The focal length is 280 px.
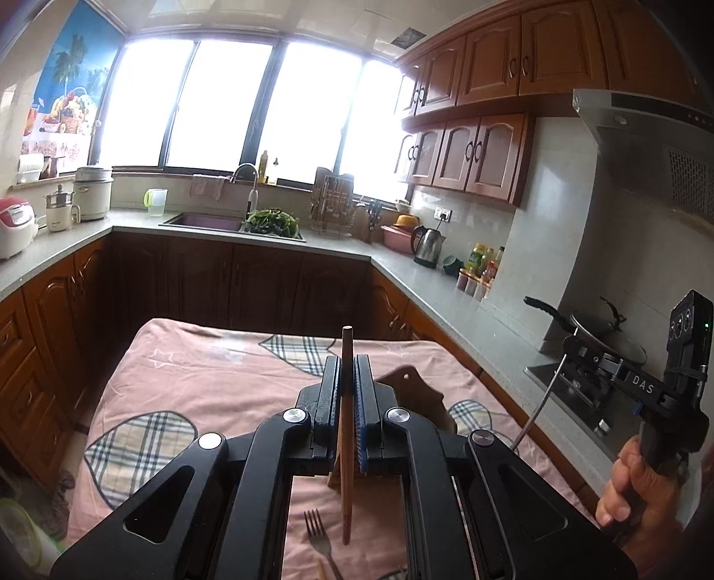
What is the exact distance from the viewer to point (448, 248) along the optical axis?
5.436 ft

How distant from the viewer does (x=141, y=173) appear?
140.5cm

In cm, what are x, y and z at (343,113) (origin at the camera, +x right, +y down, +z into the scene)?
(0.2, -138.9, 180.7)

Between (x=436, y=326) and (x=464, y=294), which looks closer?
(x=436, y=326)

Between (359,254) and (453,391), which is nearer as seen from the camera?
(453,391)

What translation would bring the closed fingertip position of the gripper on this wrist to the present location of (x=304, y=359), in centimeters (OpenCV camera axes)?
(-8.6, 11.3, 46.0)

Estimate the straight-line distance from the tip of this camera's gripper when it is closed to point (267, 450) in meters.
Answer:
0.072

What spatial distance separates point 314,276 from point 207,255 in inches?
22.26

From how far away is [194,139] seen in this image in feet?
5.203

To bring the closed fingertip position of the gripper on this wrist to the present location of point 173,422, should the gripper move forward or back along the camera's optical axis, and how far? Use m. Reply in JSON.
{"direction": "forward", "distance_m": 0.202}

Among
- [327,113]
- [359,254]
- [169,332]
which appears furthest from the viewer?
[327,113]

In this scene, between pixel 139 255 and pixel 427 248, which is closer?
pixel 139 255

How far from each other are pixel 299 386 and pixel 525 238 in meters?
0.966

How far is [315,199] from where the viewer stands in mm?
1638

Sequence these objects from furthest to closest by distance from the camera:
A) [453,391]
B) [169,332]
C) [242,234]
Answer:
1. [242,234]
2. [453,391]
3. [169,332]

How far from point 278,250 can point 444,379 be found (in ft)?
3.271

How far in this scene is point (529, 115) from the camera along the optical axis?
0.759 m

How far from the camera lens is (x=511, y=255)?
0.962 meters

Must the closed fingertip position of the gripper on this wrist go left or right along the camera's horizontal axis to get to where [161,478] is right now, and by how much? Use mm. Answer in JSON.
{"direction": "left", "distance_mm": 44}

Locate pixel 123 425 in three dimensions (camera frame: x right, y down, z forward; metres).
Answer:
(-0.335, 0.202, 0.282)

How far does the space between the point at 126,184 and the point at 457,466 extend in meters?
2.212

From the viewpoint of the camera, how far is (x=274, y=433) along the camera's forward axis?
6.8 cm

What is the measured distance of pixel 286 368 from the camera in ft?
1.792

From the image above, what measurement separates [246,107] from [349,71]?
854 millimetres

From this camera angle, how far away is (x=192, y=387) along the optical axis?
0.418 meters

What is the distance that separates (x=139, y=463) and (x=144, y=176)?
1.919 m

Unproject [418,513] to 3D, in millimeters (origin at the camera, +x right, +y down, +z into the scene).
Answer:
(15, 45, 41)
